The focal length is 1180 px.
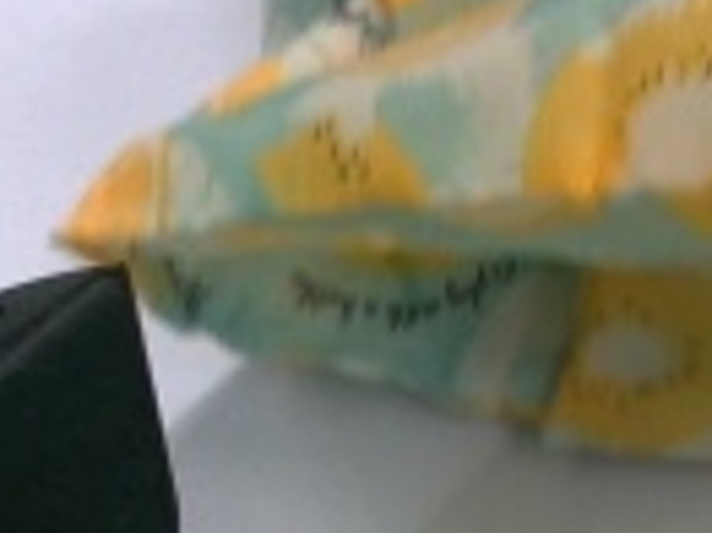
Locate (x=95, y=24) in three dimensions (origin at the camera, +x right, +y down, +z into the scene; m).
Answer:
(-0.063, -0.061, 0.343)

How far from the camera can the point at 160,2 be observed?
13.74 inches

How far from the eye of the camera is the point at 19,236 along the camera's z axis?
0.296 metres

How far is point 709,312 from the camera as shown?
0.225 metres

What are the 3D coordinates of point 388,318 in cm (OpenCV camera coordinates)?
(0.7, 1.0, 23.7)

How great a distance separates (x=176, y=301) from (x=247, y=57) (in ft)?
0.392

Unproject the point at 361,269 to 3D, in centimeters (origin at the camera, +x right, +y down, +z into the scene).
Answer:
(0.2, 0.1, 22.8)

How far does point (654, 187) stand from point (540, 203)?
0.058 ft

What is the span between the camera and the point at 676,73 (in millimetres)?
173

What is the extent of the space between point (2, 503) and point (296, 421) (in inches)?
7.38

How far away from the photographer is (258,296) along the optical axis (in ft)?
0.759

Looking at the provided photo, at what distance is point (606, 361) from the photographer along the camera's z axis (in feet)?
0.774

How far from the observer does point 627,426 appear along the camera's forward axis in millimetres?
239

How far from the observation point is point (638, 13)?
0.178m

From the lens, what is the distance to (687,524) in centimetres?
24.0
